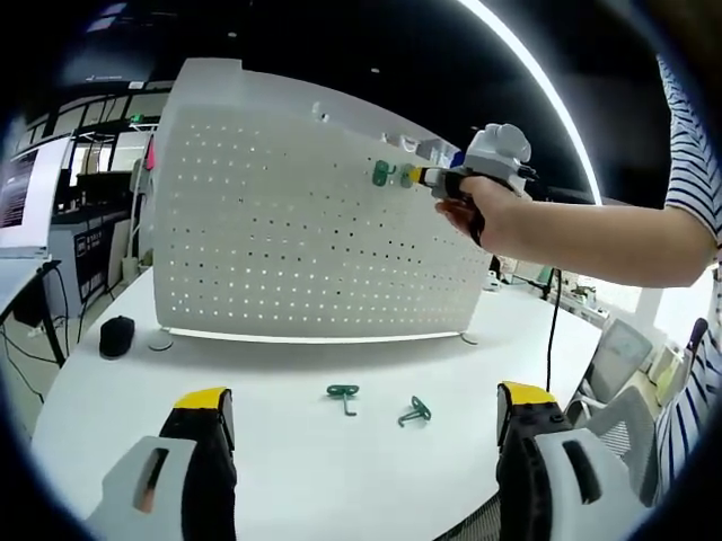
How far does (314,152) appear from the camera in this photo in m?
0.316

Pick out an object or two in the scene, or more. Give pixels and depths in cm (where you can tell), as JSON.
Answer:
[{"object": "office chair", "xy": [615, 361]}, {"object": "black mouse", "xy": [115, 336]}, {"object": "white perforated mounting plate", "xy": [282, 237], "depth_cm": 34.2}, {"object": "cable", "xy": [552, 335]}]

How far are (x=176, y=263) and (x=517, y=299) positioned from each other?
1.638 meters

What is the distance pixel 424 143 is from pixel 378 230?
115.62 inches

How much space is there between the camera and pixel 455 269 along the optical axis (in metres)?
0.510

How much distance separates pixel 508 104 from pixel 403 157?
9.543 feet

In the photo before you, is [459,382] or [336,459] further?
[459,382]

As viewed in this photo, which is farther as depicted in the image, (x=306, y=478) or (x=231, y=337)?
(x=231, y=337)

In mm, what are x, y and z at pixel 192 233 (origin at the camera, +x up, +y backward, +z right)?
(64, -281, -249)

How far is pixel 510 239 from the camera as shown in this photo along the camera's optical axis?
196 mm

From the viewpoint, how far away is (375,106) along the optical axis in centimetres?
253.7

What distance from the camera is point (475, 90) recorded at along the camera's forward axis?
187.2 centimetres

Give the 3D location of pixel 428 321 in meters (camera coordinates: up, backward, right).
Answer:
(-0.101, -0.529, 0.150)

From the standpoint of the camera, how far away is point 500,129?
19.7cm

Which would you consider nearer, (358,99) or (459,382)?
(459,382)

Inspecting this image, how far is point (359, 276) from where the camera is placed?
417mm

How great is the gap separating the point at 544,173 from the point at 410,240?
172.13 inches

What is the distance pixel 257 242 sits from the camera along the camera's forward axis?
1.078ft
